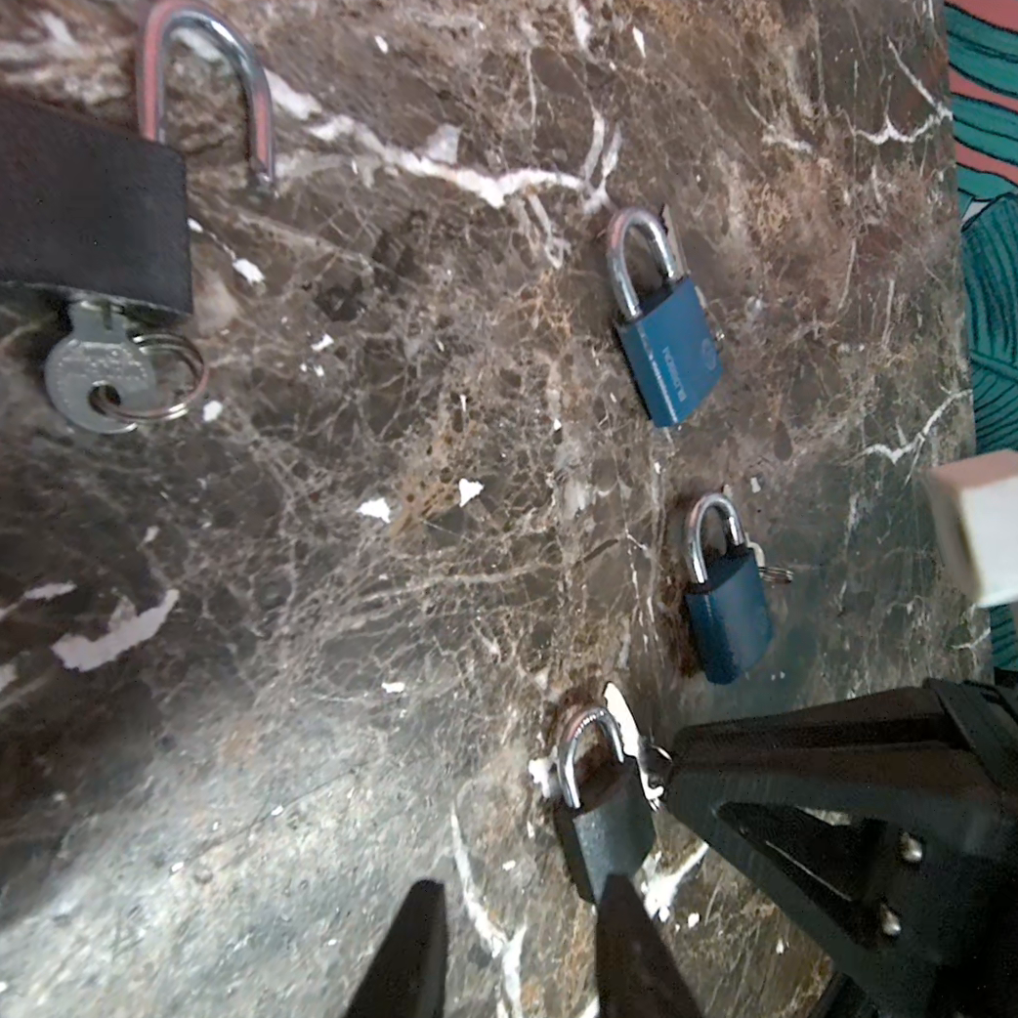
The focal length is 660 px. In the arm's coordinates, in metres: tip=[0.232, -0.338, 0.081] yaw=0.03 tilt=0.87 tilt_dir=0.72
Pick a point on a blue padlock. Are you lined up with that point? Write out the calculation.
Blue padlock: pixel (664, 333)
Where the gripper would land if it went straight down: (297, 796)
Offset right in the picture: about 0.111 m
Offset up in the picture: about 0.115 m
Picture right, in the arm's axes = (cos(yaw), sin(yaw)) = (cos(0.03), sin(0.03)) = (1.000, 0.030)
Picture up, in the arm's axes = (-sin(yaw), cos(yaw)) = (-0.030, 1.000)
Move = offset right * picture right + offset up * picture up = 0.111 * (1.000, 0.030) + 0.115 * (-0.030, 1.000) = (0.108, 0.118) m
Goal = tip + move = (0.232, -0.338) + (0.108, 0.118) = (0.340, -0.220) m
Length of the move = sqrt(0.108^2 + 0.118^2) = 0.160 m
Lined up (within 0.02 m)? 0.160 >= 0.02, so no
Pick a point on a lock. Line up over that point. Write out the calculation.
Lock: pixel (78, 191)
Where the gripper would land if it went straight down: (297, 796)
Offset right in the picture: about -0.044 m
Offset up in the picture: about 0.104 m
Picture right, in the arm's axes = (cos(yaw), sin(yaw)) = (cos(0.03), sin(0.03)) = (1.000, 0.030)
Picture up, in the arm's axes = (-sin(yaw), cos(yaw)) = (-0.030, 1.000)
Move = offset right * picture right + offset up * picture up = -0.044 * (1.000, 0.030) + 0.104 * (-0.030, 1.000) = (-0.047, 0.103) m
Goal = tip + move = (0.232, -0.338) + (-0.047, 0.103) = (0.185, -0.235) m
Length of the move = sqrt((-0.047)^2 + 0.103^2) = 0.113 m
Lined up to begin with (within 0.02 m)? 0.113 >= 0.02, so no
